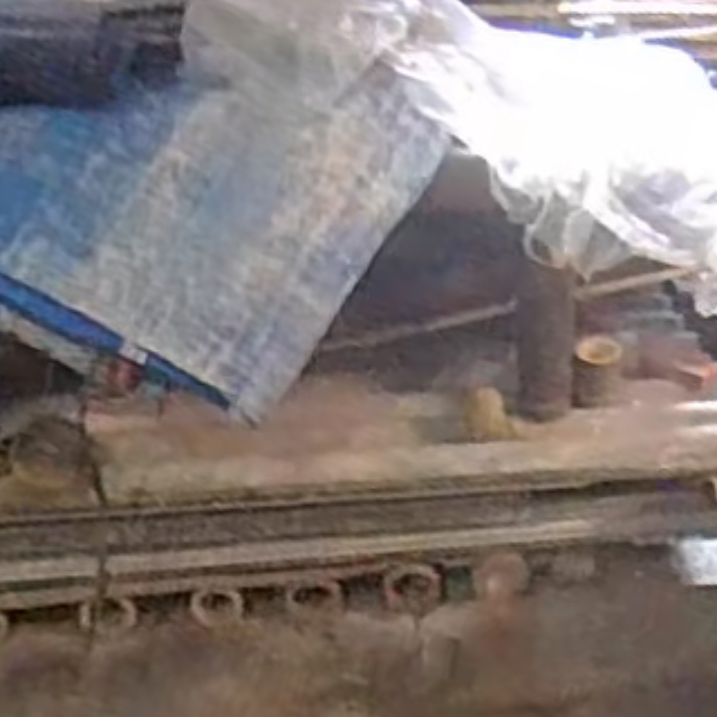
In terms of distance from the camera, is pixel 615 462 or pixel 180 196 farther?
pixel 615 462

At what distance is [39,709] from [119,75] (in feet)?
2.72

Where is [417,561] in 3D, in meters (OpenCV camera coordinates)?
(0.082, 0.275, 1.676)

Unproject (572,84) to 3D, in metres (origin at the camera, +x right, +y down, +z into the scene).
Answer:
(0.279, -0.357, 1.608)

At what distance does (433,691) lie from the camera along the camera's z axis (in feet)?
5.71

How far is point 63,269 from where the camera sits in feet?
4.43

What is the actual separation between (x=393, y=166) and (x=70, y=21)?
378 mm

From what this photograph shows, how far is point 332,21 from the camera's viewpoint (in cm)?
141.8

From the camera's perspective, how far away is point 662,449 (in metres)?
1.59

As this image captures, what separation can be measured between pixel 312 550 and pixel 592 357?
45.8cm

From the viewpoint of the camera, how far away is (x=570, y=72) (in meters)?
1.62

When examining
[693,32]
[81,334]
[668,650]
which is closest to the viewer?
[81,334]

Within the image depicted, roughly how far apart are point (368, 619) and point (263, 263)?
1.862ft

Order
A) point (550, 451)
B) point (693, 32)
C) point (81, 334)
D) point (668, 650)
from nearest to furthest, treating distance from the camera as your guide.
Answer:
point (81, 334), point (550, 451), point (668, 650), point (693, 32)

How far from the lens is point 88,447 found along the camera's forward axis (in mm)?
1576

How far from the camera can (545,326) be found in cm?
160.8

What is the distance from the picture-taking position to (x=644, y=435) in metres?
1.60

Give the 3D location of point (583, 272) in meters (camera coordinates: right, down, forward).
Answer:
(0.278, -0.106, 1.509)

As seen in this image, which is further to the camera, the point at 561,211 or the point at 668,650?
the point at 668,650

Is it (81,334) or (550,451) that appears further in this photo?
(550,451)

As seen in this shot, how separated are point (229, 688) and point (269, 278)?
63.4 cm

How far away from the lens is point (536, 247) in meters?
1.49

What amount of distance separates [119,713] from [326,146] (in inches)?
32.07
